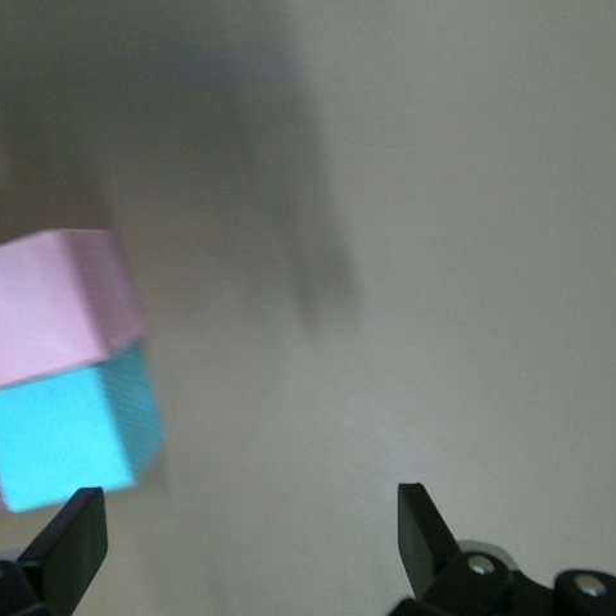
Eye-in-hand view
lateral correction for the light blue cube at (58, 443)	87 mm left.
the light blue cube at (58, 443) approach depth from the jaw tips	51 mm.
